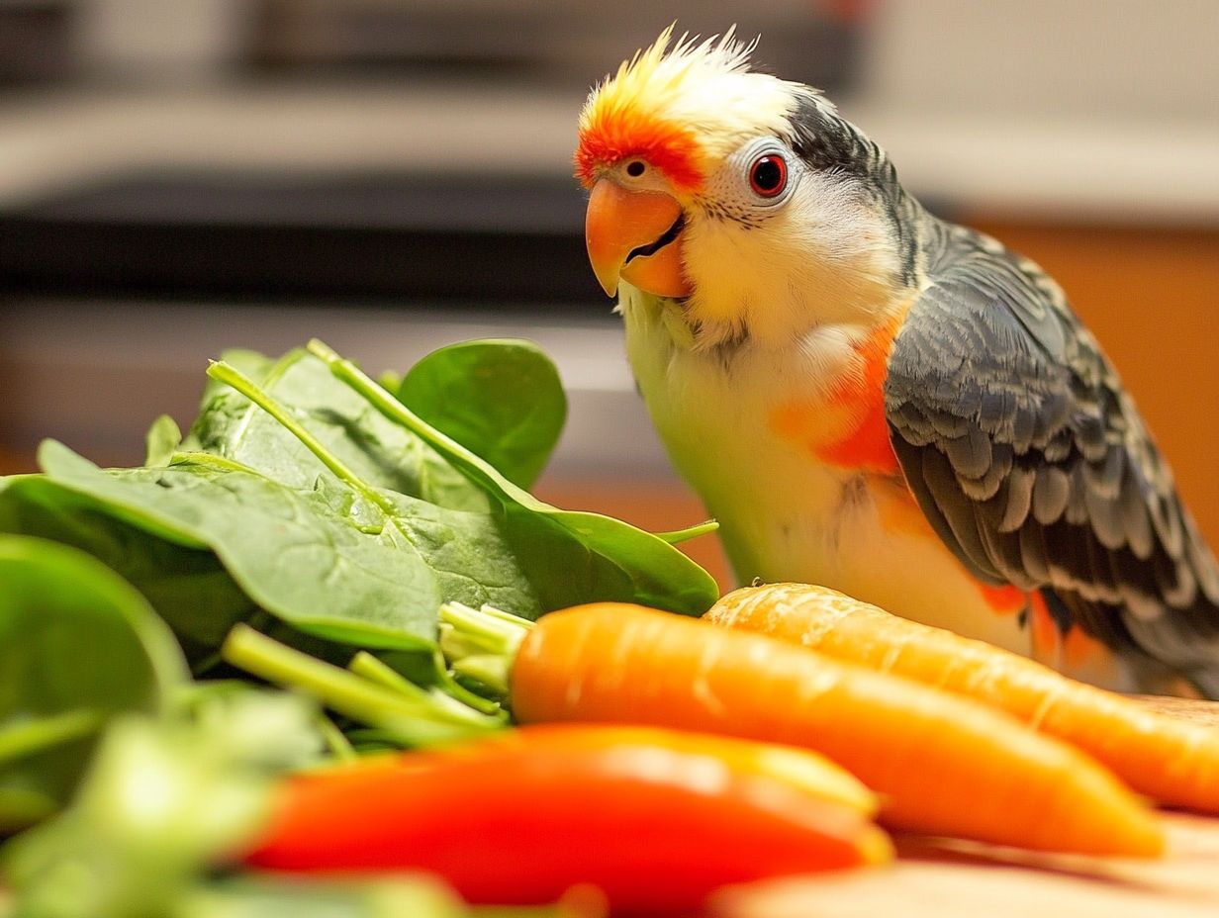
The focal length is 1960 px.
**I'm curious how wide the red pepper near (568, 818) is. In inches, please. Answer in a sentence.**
From the image, the width of the red pepper near (568, 818) is estimated at 0.8 in.

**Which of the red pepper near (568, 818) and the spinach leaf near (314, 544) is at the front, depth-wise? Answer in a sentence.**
Of the red pepper near (568, 818) and the spinach leaf near (314, 544), the shallower in depth is the red pepper.

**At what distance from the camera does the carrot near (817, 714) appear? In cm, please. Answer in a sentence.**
Along the camera's viewing axis, the carrot near (817, 714) is 25.8 cm out.

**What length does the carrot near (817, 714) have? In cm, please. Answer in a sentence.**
Tip to tip, the carrot near (817, 714) measures about 9.8 cm.

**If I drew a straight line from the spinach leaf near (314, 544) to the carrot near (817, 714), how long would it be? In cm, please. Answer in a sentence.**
The vector from the spinach leaf near (314, 544) to the carrot near (817, 714) has a length of 7.1 cm.

